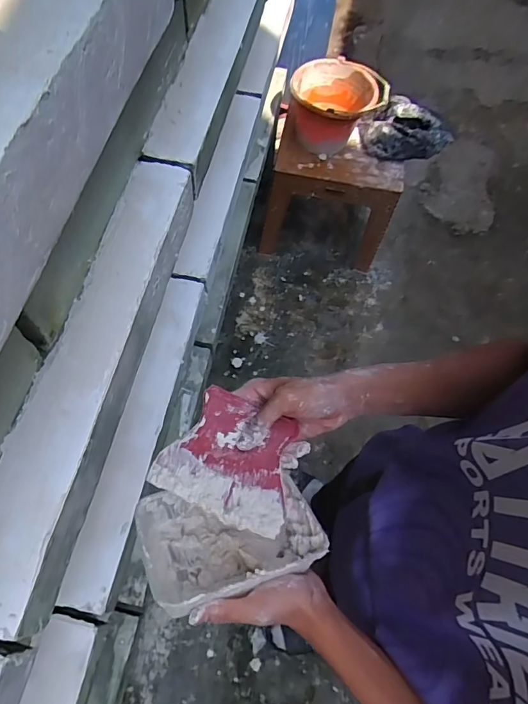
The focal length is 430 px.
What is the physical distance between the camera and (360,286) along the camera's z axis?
186.1cm

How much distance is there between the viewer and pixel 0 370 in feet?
1.401

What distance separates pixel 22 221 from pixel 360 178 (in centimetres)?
143.5

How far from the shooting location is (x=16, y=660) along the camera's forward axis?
14.71 inches

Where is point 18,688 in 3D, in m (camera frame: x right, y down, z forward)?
(-0.233, 0.320, 0.387)

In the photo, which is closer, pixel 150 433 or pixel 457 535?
pixel 457 535

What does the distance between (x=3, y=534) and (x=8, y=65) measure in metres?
0.394

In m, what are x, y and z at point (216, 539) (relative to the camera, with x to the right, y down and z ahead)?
(-0.049, 0.193, 0.434)

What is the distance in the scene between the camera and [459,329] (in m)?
1.776

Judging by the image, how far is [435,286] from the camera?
1868mm

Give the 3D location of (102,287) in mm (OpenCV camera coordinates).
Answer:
(-204, -80, 529)

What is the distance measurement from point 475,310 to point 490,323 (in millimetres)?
78

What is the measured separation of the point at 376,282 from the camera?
1879 millimetres

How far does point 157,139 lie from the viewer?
0.646 metres

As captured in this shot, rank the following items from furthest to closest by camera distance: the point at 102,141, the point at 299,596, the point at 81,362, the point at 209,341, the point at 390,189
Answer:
the point at 390,189, the point at 209,341, the point at 81,362, the point at 299,596, the point at 102,141

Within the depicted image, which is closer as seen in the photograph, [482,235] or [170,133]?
[170,133]

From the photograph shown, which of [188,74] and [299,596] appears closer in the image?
[299,596]

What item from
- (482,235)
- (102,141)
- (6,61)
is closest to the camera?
(6,61)

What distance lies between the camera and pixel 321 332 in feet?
5.755

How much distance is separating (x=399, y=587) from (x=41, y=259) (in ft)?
1.397

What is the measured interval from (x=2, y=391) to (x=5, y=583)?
185 millimetres

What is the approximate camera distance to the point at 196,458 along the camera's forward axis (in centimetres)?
39.0

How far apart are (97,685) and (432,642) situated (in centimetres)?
71.4
